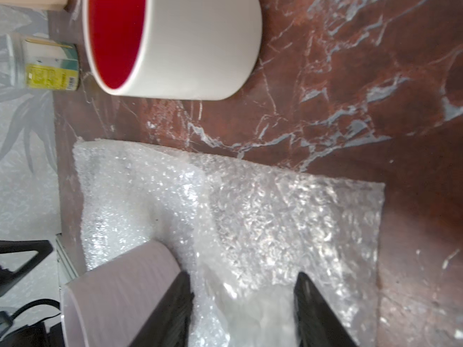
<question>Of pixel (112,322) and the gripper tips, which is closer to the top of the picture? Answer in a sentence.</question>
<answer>The gripper tips are closer to the top edge than pixel (112,322).</answer>
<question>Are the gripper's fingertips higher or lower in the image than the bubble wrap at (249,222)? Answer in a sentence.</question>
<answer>In the image, the gripper's fingertips appear lower than the bubble wrap at (249,222).</answer>
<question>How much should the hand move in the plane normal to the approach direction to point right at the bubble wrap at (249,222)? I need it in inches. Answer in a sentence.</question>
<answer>The sideways and vertical offset from the gripper's axis to the bubble wrap at (249,222) is 0.2 in right and 1.6 in down.</answer>
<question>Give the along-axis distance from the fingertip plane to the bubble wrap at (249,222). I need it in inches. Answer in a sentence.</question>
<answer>In the gripper's forward direction, the gap from the tips to the bubble wrap at (249,222) measures 2.9 in.</answer>
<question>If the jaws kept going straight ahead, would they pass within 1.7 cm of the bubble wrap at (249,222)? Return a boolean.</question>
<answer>false</answer>
